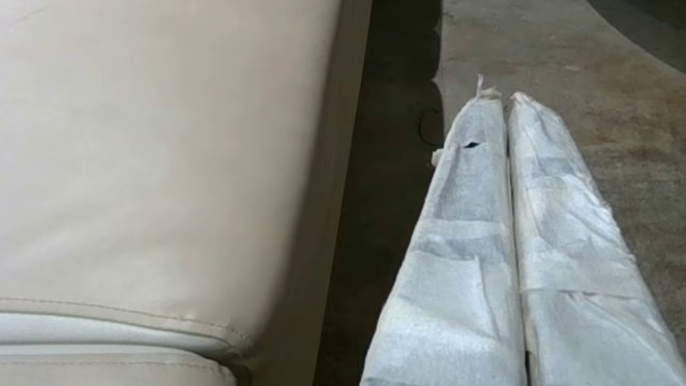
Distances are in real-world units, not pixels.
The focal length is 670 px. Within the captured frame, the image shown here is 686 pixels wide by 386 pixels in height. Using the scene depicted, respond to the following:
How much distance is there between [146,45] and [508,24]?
89.3 cm

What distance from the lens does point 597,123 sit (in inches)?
42.13

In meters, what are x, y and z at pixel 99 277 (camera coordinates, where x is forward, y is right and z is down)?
(0.402, -0.133, 0.047)

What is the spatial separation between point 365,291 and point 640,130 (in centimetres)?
53.7

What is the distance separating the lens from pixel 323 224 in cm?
51.9

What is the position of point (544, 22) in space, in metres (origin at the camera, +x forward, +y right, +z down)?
(1.267, 0.396, -0.335)

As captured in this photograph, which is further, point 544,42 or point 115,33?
point 544,42

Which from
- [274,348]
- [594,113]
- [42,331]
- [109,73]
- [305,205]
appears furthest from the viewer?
[594,113]

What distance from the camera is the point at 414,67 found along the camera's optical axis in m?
1.194

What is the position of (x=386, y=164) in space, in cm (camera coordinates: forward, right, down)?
(104.2, 6.9, -4.5)

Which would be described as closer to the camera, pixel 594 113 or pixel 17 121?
pixel 17 121

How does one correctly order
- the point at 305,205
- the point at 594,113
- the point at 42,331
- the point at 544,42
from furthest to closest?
the point at 544,42 → the point at 594,113 → the point at 305,205 → the point at 42,331

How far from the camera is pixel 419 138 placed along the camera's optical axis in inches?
42.34

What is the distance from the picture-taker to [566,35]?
1237 millimetres

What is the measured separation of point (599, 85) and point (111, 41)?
2.842 ft

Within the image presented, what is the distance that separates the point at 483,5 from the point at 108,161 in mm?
1022

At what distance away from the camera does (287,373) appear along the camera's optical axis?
0.450 m

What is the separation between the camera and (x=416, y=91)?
1.150 metres

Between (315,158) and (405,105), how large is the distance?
26.01 inches

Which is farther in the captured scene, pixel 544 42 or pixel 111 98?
pixel 544 42

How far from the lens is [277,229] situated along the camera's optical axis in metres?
0.436

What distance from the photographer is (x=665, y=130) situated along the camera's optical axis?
1048 mm

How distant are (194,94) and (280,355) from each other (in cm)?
19.9
